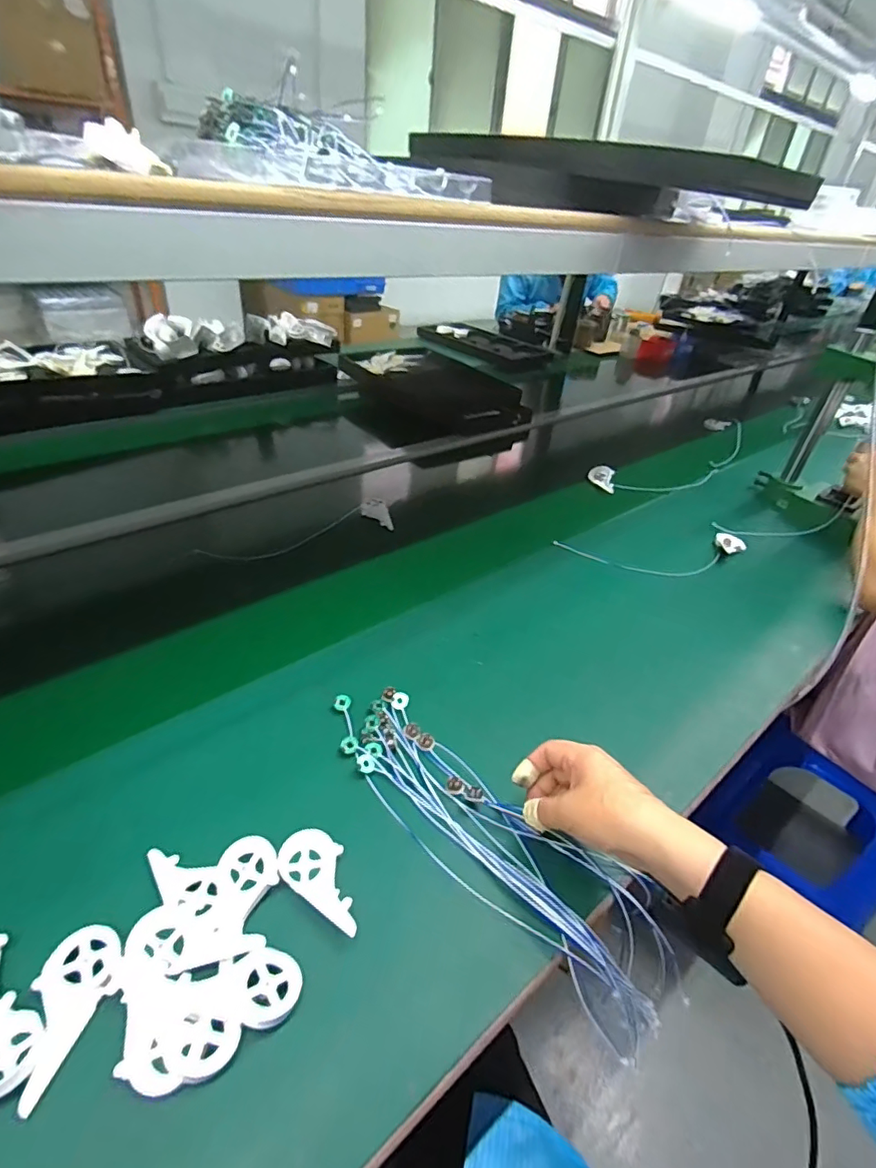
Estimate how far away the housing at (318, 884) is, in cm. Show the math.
Opposite edges: (276, 859), (357, 928)
True size ≈ 8.5 cm
Apparent size = sqrt((357 - 276)^2 + (928 - 859)^2) = 106 px
Focal length ≈ 540 px
Distance from the camera = focal length * true size / apparent size = 540 * 8.5 / 106 = 43.3 cm
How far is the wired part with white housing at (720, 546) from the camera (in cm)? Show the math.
Opposite edges: (559, 549), (743, 540)
True size ≈ 30.5 cm
Apparent size = sqrt((743 - 559)^2 + (549 - 540)^2) = 184 px
Distance from the camera = focal length * true size / apparent size = 540 * 30.5 / 184 = 89.5 cm
